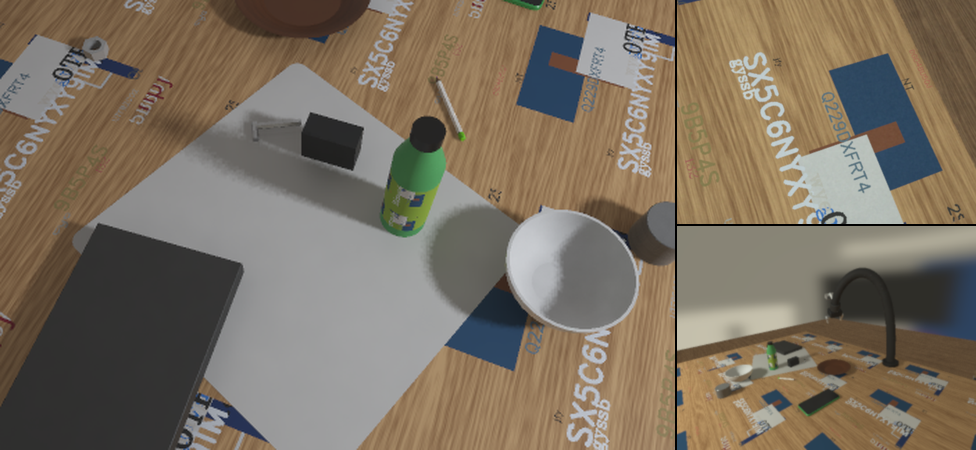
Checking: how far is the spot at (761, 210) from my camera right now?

around 349 mm

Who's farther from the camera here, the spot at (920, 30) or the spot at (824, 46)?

the spot at (920, 30)

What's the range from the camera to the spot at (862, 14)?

around 435 mm

